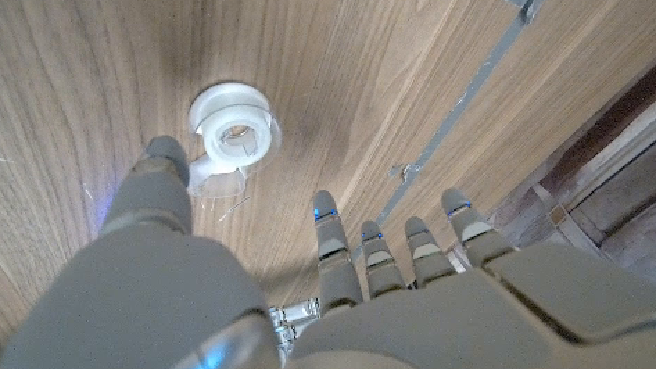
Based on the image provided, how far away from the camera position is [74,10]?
0.147 meters

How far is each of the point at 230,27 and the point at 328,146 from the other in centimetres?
11.8

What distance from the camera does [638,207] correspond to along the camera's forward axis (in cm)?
36.6

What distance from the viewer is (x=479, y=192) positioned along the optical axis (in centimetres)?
46.6

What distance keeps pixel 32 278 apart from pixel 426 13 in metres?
0.356

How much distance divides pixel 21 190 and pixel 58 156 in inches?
1.43

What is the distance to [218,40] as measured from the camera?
0.587ft

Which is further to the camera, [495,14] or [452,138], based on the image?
[452,138]

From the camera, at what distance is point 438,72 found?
259 millimetres

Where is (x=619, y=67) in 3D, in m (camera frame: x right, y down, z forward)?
(0.329, -0.120, 0.355)

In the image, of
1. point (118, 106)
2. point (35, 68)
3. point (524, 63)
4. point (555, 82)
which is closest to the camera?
point (35, 68)

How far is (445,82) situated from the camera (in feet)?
0.887

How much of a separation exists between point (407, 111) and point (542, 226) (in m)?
0.351

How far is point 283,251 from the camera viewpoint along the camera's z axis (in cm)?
37.4

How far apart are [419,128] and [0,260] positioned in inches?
13.81

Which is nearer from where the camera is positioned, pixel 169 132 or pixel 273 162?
pixel 169 132

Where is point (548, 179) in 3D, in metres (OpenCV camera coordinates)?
(0.342, -0.005, 0.475)

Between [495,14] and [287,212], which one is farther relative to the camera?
[287,212]

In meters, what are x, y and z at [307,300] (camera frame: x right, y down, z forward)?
(-0.036, 0.185, 0.518)

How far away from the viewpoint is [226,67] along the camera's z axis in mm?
190

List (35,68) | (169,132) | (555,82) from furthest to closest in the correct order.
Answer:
(555,82)
(169,132)
(35,68)

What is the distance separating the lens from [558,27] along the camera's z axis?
0.273 m

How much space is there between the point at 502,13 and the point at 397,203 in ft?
0.694
